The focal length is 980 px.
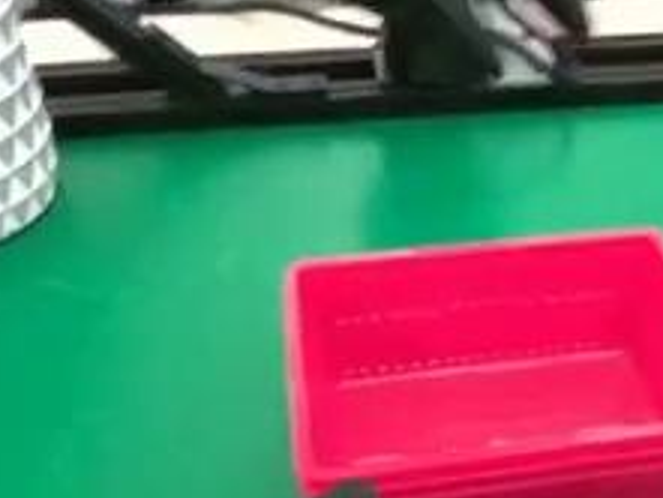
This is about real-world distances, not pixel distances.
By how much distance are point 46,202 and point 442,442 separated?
27.9cm

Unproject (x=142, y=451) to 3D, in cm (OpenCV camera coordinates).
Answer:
(-7.4, 8.2, 40.3)

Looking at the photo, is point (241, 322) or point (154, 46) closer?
point (241, 322)

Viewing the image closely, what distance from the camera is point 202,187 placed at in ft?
1.857

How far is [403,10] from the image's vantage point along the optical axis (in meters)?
0.296

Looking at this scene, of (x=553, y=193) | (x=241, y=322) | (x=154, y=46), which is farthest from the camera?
(x=154, y=46)

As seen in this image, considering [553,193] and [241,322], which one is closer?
[241,322]

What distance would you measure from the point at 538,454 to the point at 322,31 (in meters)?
0.486

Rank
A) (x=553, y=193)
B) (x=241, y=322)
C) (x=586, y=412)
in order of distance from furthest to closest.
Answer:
(x=553, y=193) → (x=241, y=322) → (x=586, y=412)

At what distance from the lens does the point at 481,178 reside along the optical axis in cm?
55.6

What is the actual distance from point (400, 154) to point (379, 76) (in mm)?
74

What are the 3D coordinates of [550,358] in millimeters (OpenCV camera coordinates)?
(93, 46, 402)

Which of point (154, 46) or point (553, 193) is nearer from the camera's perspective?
point (553, 193)

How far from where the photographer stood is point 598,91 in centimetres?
61.4

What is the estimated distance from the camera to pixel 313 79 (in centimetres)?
62.6

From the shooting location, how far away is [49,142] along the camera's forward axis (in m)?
0.561

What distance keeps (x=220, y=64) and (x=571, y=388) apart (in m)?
0.327

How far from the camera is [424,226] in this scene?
520 millimetres

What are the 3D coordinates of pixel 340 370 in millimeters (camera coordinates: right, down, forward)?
(5, 50, 400)

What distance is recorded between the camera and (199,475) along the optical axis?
389 mm

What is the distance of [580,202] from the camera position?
52.9cm

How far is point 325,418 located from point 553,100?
337 mm

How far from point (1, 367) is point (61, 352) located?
2.5cm
